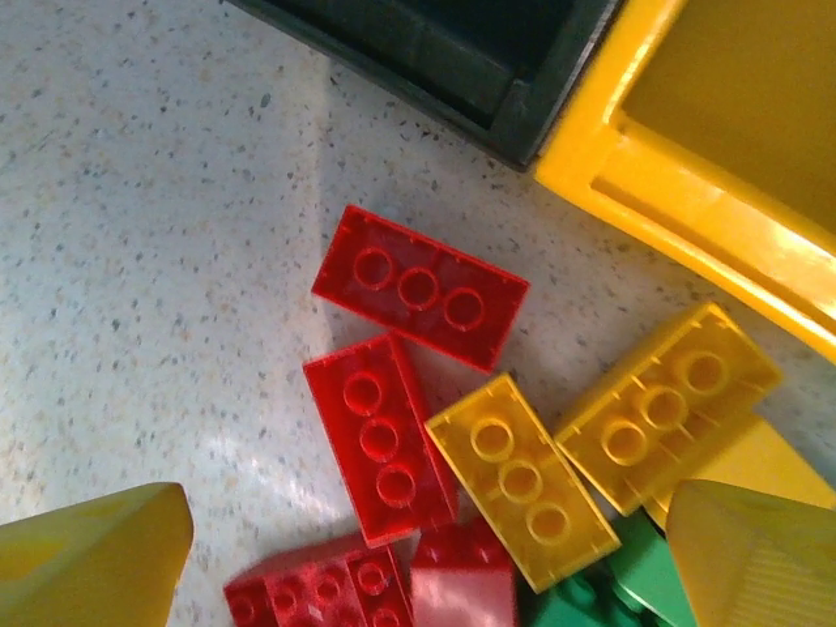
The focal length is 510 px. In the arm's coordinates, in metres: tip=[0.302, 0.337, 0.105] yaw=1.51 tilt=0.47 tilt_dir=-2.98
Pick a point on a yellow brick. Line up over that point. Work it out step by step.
Yellow brick: at (519, 480)
Where the gripper would land: (450, 425)
Offset right in the picture ≈ 0.021 m
Offset up in the picture ≈ -0.018 m
Picture right, in the arm's axes = (cos(yaw), sin(yaw)) = (cos(1.51), sin(1.51)) = (0.061, 0.998)
Picture up, in the arm's axes = (-sin(yaw), cos(yaw)) = (-0.998, 0.061)
Move = offset right × picture right + offset up × picture up = 0.021 × (0.061, 0.998) + (-0.018) × (-0.998, 0.061) = (0.019, 0.020) m
Target = tip + move = (0.302, 0.337) + (0.019, 0.020) = (0.321, 0.357) m
Length of the move = √(0.019² + 0.020²) = 0.028 m
Already lined up (within 0.02 m)? 0.028 ≥ 0.02, so no
